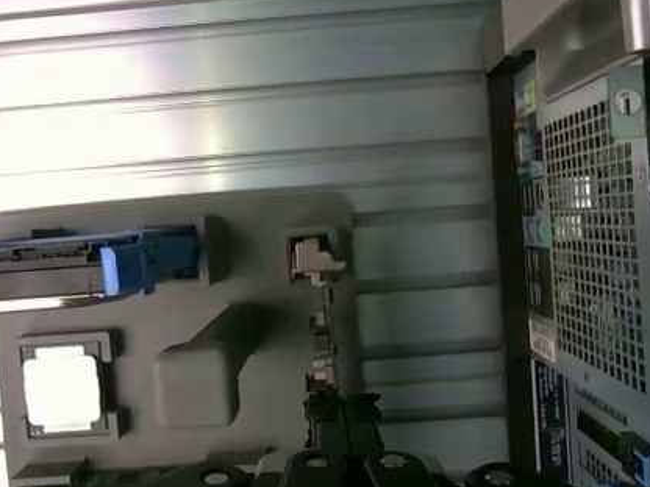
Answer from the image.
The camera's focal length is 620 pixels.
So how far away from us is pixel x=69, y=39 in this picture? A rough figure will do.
36 centimeters.
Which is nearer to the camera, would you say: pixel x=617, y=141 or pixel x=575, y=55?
Pixel x=617, y=141.
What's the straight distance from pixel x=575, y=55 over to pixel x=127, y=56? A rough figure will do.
25 centimeters.
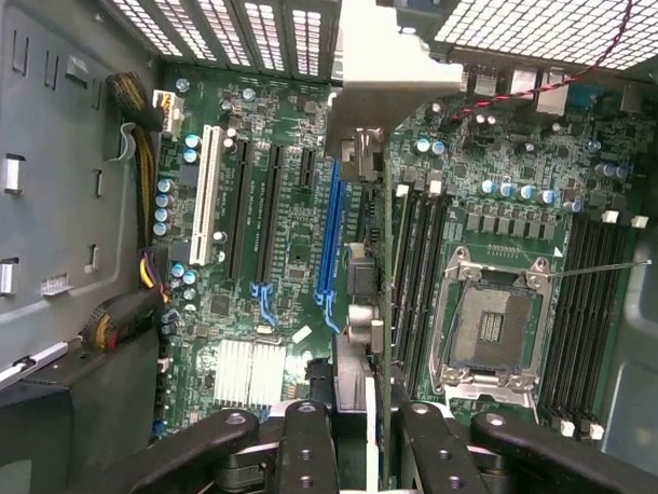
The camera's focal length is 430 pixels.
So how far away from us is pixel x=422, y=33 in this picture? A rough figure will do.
18 centimeters.
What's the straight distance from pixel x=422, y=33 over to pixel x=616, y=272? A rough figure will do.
22 centimeters.
